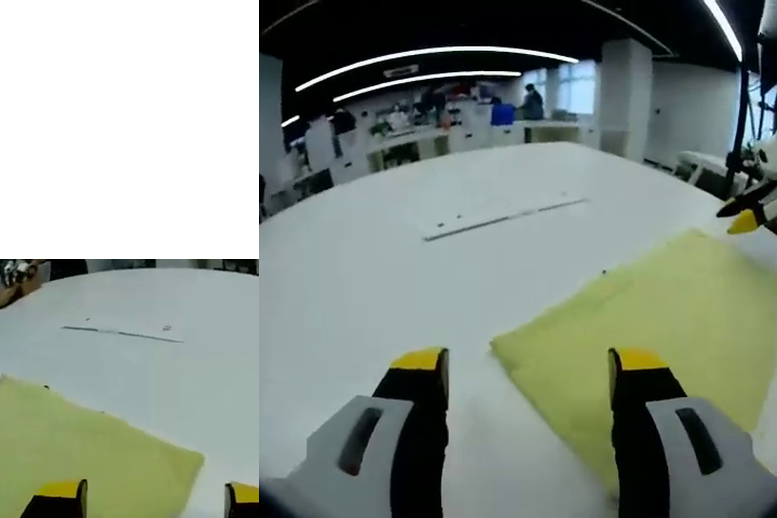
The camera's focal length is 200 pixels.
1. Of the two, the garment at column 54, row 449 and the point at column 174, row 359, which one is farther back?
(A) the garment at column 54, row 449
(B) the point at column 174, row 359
B
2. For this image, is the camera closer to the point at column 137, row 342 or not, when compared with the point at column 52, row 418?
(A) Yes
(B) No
B
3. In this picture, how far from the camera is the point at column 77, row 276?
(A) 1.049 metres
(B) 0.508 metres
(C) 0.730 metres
A
